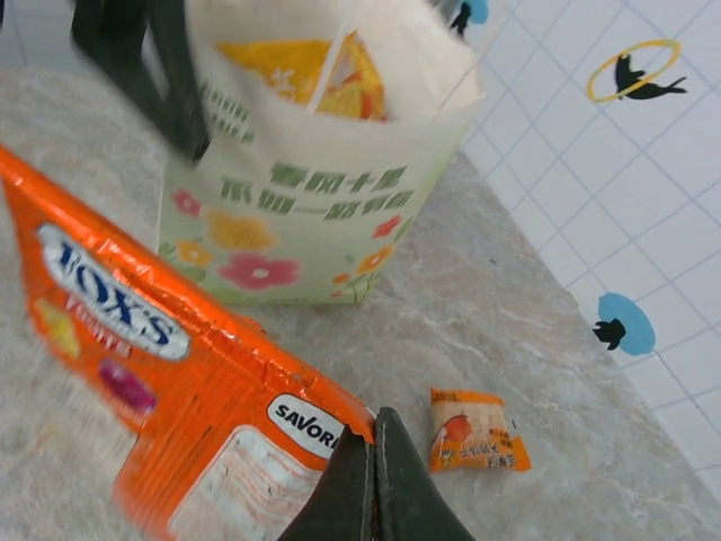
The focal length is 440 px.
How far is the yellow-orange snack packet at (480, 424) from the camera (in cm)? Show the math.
Real size ≈ 7.0 cm
Edge pixels: (480, 393), (480, 468)
Size in pixels = 468 - 393 = 75 px
Depth = focal length * real size / size in pixels = 440 * 7.0 / 75 = 41.1 cm
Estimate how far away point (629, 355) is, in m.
0.583
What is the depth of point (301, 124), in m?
0.218
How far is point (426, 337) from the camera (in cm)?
48.6
